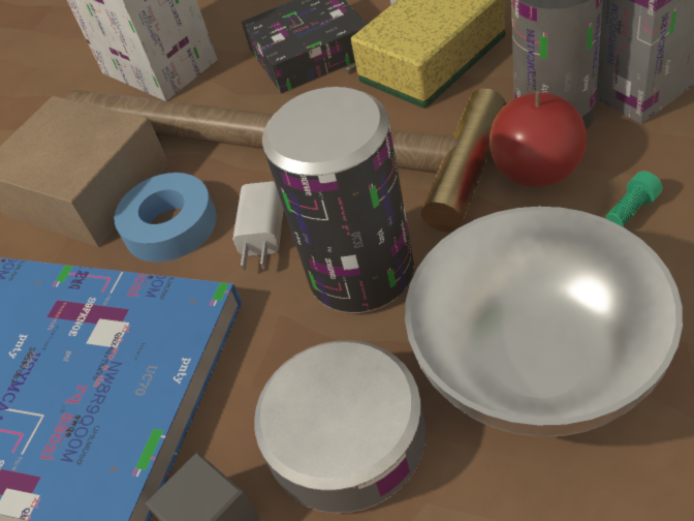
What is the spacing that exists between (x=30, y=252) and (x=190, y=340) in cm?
17.2

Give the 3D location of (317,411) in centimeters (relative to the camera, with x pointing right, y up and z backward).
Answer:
(-1.5, -7.6, -41.2)

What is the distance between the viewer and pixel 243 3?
2.421 ft

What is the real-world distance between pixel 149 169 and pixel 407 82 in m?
0.195

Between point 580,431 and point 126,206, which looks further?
point 126,206

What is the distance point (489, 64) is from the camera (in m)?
0.622

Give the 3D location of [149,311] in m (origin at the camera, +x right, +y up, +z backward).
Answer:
(-0.118, -0.031, -0.494)

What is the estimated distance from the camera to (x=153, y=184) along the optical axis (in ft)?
1.870

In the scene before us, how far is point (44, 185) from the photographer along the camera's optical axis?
548 millimetres

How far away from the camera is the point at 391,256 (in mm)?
462

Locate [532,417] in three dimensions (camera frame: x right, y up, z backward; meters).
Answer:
(0.095, -0.080, -0.419)

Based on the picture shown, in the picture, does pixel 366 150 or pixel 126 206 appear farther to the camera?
pixel 126 206

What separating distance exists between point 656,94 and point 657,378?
9.56 inches

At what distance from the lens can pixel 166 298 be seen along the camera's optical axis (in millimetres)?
499

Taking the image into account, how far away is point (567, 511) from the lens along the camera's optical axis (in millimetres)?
393

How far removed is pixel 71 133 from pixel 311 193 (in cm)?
24.8

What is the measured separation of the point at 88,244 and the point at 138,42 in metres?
0.162

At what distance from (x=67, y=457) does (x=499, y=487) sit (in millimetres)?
226

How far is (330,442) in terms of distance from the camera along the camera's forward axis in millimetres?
399

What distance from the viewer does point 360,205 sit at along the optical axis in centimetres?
42.2
